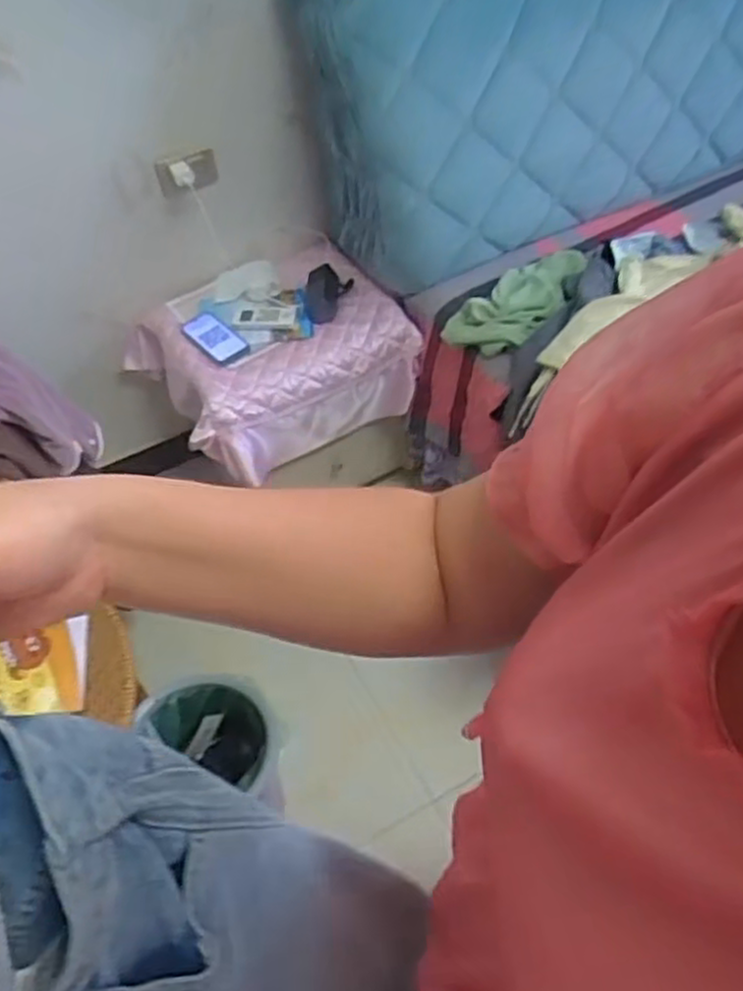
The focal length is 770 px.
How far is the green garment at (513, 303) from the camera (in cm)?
142.0
